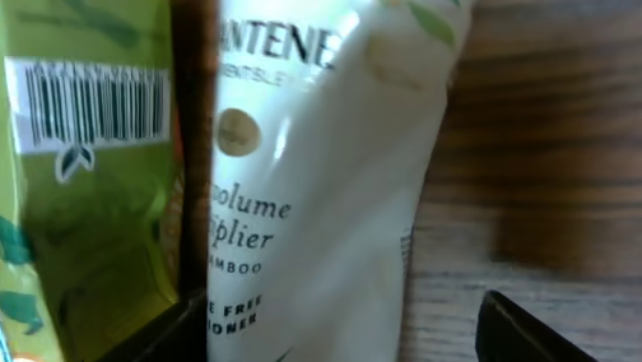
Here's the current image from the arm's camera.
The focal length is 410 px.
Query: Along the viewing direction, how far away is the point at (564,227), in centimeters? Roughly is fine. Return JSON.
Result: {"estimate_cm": 10}
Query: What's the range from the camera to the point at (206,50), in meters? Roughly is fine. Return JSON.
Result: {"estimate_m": 0.13}
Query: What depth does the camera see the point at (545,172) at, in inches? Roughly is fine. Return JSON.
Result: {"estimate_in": 4}
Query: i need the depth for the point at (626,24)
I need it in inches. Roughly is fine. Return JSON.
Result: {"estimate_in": 3}
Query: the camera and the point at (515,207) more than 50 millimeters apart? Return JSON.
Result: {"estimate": true}
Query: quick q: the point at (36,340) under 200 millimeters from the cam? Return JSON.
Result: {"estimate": true}
